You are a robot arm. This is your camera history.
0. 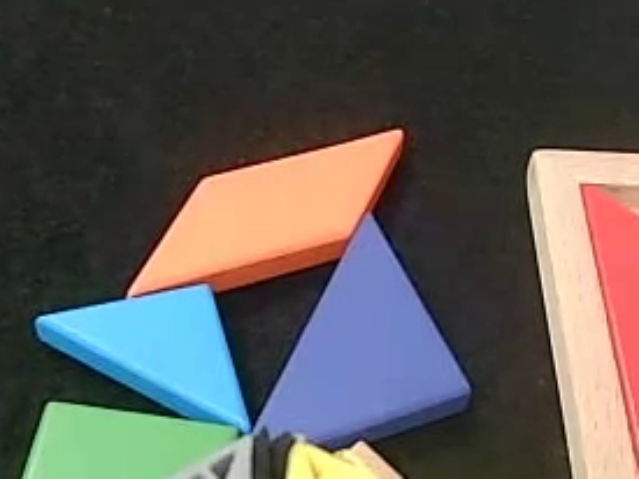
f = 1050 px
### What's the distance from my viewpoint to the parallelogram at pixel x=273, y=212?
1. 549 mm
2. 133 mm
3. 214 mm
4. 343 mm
3

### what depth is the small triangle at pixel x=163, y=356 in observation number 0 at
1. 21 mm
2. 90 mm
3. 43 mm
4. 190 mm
4

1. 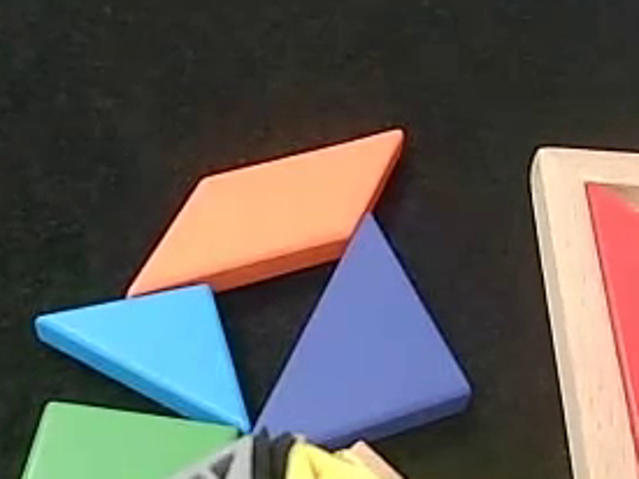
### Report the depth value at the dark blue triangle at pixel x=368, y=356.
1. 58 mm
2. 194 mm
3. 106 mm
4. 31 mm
2

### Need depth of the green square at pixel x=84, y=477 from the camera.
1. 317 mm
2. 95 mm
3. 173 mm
3

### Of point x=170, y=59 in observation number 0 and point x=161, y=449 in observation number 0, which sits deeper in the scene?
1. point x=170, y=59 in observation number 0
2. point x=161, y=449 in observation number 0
1

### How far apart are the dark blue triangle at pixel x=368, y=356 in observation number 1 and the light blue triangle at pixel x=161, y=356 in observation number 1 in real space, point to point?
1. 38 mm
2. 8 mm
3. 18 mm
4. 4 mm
1

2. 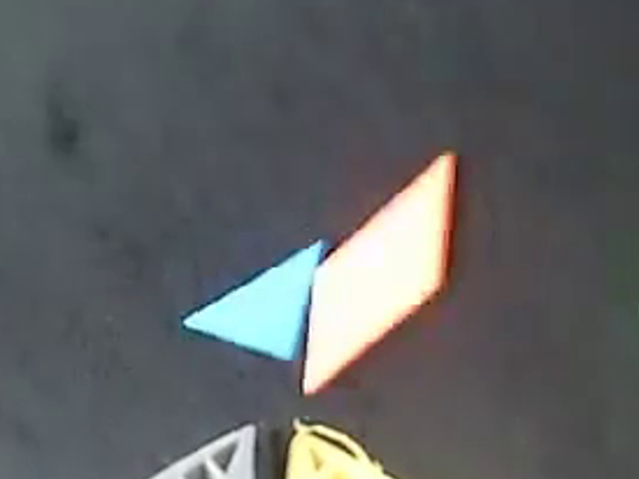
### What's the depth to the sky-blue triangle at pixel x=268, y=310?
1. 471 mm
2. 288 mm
2

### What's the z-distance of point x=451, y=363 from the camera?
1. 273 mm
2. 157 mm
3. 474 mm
1

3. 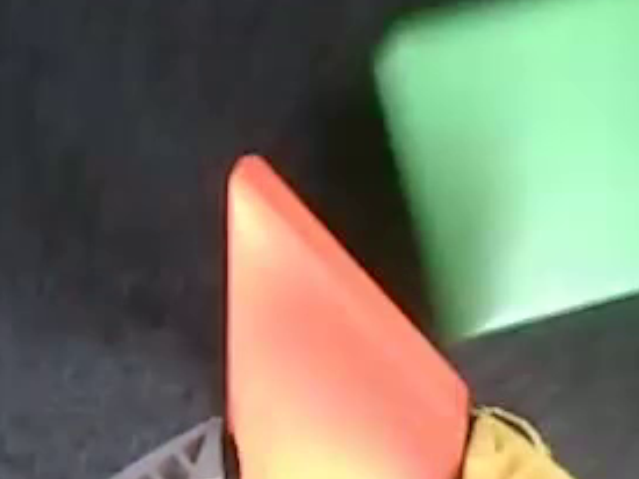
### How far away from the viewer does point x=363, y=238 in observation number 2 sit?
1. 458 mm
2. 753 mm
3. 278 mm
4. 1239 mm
3

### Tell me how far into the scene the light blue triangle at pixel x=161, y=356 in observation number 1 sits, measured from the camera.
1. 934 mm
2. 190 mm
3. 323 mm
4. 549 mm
2

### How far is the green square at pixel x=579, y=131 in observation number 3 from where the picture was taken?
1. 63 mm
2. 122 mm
2

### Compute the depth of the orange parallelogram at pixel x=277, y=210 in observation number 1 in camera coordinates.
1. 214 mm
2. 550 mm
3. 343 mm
1

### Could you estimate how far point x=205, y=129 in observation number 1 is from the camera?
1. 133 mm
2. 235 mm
2

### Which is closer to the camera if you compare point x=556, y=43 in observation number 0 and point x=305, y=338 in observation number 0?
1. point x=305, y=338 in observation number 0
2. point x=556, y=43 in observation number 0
1

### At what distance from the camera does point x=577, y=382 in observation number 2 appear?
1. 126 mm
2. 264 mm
2

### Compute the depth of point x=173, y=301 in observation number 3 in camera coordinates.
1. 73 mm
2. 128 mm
2

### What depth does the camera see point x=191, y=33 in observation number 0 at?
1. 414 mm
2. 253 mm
2

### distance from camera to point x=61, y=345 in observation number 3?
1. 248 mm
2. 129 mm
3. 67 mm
2

